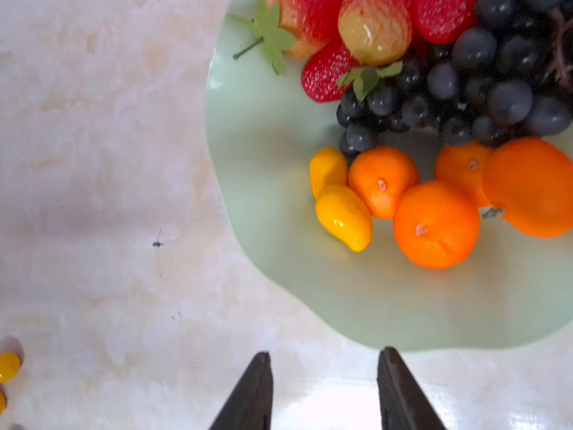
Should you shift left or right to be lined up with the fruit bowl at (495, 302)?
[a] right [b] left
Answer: a
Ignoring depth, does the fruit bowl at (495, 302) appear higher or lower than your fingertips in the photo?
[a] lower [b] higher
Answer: b
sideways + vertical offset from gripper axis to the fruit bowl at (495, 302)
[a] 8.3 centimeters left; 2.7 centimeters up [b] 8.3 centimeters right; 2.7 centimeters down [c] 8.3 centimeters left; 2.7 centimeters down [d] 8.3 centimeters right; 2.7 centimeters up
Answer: b
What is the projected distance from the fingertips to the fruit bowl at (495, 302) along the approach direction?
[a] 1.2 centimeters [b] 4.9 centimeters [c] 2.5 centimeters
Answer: b
